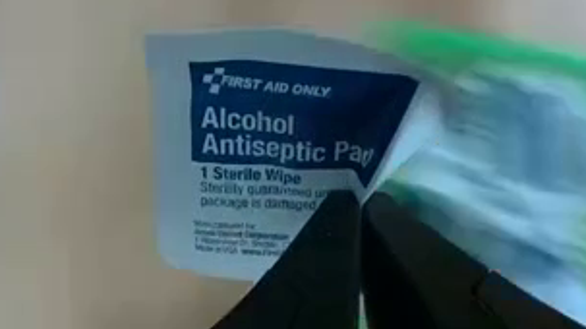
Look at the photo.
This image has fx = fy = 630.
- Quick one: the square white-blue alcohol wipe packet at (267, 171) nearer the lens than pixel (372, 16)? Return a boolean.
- true
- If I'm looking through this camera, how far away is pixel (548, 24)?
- It's 11.2 in away.
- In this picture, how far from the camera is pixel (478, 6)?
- Roughly 10.6 in from the viewpoint.
